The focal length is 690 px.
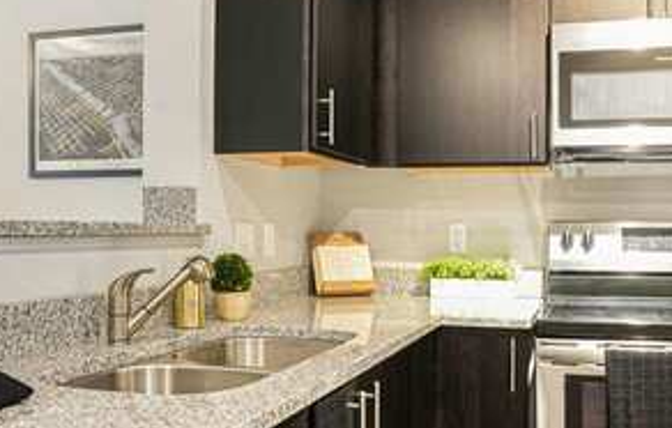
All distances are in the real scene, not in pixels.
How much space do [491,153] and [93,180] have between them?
1.45 metres

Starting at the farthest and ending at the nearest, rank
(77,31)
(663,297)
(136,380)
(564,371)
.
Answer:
(77,31), (663,297), (564,371), (136,380)

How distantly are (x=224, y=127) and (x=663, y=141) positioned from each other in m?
1.39

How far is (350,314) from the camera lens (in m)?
2.23

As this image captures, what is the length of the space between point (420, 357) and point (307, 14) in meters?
1.07

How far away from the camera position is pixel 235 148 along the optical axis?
219 centimetres

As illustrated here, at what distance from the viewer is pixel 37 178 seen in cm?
278

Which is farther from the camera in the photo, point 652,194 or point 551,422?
point 652,194

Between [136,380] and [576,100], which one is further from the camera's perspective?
[576,100]

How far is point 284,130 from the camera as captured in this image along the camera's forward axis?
212 cm

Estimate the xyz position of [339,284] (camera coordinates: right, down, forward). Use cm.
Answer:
(3, 27, 266)

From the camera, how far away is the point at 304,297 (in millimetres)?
2697

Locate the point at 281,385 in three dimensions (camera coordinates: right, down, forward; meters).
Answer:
(-0.09, 0.30, 1.24)

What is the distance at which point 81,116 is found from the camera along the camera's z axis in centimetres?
269

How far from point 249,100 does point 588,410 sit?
1368mm

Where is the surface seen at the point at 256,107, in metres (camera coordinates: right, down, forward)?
(-0.23, -0.32, 2.16)

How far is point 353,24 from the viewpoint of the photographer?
238cm

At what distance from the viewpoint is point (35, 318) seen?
1590mm

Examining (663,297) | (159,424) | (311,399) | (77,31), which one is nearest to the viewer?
(159,424)

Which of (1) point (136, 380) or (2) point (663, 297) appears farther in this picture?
(2) point (663, 297)

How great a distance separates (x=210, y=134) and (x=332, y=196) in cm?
86

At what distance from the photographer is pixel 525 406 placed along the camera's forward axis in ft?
6.61

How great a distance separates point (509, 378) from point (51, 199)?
182cm
